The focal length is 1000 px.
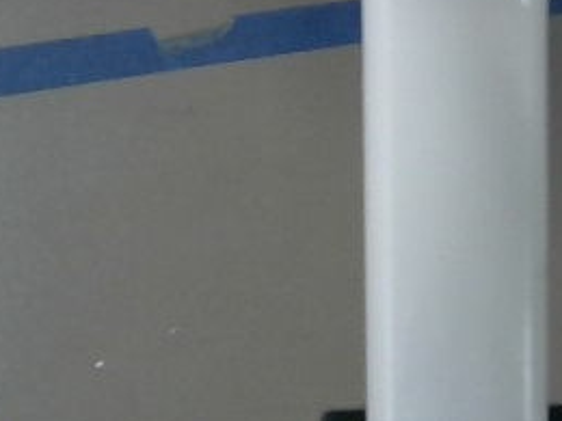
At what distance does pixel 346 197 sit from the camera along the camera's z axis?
0.747 feet

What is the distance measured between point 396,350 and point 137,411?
0.13 metres

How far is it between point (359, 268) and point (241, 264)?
0.093 ft

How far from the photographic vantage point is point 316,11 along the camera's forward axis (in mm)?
205

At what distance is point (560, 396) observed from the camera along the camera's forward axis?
0.879 ft

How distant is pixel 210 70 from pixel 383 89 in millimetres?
91

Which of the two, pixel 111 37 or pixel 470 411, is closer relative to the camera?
pixel 470 411

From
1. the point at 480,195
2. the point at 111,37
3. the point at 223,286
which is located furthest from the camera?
the point at 223,286

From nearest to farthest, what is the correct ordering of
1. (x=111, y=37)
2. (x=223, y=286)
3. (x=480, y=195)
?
(x=480, y=195), (x=111, y=37), (x=223, y=286)

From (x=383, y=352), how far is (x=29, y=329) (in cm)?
12.4

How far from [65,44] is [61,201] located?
35 mm

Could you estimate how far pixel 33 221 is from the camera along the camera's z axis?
0.716ft

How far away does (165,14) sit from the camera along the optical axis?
0.657 ft

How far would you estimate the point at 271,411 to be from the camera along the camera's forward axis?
0.25 metres

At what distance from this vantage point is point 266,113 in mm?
214

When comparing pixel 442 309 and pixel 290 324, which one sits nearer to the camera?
pixel 442 309

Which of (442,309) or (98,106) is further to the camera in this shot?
(98,106)

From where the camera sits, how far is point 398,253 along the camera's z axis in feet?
0.41

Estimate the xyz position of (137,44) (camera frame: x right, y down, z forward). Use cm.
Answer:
(-2.9, -3.3, 20.2)

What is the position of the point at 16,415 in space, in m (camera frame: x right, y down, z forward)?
(-0.060, 0.047, 0.242)

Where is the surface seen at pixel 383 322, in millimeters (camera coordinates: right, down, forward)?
(13, 14, 127)

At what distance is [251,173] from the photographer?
0.724 ft

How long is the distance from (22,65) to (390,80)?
103mm
